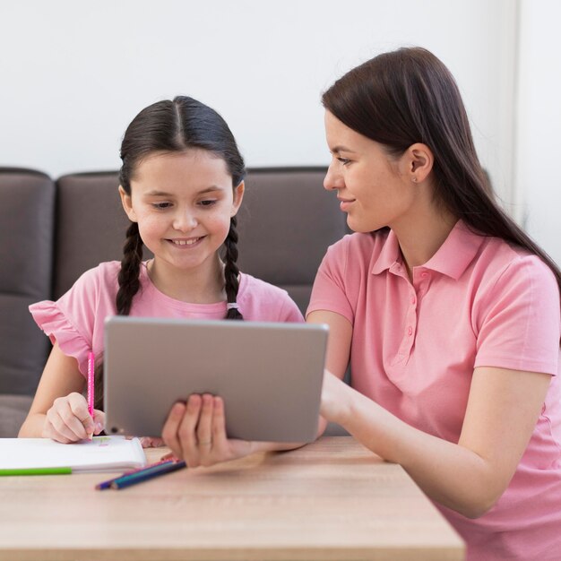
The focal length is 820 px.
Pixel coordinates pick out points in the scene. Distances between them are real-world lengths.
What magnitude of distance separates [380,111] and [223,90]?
1.23 meters

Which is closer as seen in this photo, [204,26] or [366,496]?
[366,496]

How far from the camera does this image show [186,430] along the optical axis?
0.96 m

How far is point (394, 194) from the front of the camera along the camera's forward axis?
51.8 inches

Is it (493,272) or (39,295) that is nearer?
(493,272)

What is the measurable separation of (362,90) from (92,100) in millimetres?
1359

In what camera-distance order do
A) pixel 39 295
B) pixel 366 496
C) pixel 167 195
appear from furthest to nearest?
pixel 39 295, pixel 167 195, pixel 366 496

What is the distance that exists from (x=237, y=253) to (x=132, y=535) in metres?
0.88

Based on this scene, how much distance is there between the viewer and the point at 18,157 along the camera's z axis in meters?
2.45

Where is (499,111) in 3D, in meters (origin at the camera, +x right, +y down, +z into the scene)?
(0.64, -0.50, 2.41)

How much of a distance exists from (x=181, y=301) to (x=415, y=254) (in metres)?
0.46

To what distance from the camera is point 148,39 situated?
2.42m

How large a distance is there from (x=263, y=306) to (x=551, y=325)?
0.60 m

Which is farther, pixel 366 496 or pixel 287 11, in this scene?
pixel 287 11

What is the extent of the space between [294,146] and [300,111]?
0.34ft

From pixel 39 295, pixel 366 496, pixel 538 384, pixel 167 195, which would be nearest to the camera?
pixel 366 496

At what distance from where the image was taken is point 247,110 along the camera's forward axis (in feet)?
7.95

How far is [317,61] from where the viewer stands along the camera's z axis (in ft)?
7.91

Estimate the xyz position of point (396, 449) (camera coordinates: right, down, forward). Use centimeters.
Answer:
(15, 22, 106)

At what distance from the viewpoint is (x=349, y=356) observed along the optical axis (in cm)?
143

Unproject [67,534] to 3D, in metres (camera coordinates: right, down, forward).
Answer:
(-0.20, 0.24, 0.78)

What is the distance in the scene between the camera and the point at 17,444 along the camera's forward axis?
113 centimetres

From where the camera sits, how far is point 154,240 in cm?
142
